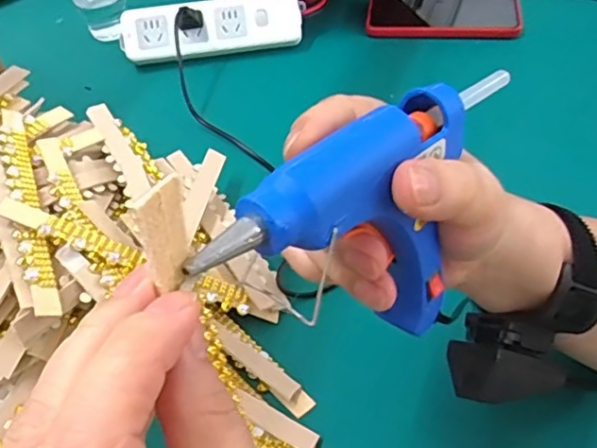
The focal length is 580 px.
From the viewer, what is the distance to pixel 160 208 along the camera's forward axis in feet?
0.453

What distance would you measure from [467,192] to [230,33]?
18.84 inches

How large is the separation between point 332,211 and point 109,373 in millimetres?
83

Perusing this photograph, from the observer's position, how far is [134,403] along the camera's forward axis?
0.115m

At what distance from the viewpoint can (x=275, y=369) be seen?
386 millimetres

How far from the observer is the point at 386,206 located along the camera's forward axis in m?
0.191

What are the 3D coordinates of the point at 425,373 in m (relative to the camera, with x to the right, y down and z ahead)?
(0.084, 0.098, 0.380)

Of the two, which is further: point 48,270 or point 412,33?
point 412,33

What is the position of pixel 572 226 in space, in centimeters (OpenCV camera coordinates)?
(14.0, 0.1, 29.5)

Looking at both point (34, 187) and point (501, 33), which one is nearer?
point (34, 187)

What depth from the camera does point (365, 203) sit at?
18.6cm

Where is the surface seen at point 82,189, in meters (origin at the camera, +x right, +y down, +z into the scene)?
(-0.166, -0.026, 0.443)

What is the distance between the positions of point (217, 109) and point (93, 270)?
0.281m

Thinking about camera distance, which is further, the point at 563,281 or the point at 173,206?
the point at 563,281

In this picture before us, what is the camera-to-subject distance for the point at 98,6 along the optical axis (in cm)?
66.2

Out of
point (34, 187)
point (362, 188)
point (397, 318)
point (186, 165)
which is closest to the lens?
point (362, 188)

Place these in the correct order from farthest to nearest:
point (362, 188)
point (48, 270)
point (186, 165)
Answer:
point (186, 165), point (48, 270), point (362, 188)

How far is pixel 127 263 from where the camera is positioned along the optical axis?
0.399 m

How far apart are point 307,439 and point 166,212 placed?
259 mm

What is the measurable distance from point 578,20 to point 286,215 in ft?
1.929

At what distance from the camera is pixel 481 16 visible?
688 millimetres

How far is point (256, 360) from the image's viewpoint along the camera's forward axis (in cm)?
38.6

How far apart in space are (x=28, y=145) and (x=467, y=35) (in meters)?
0.445
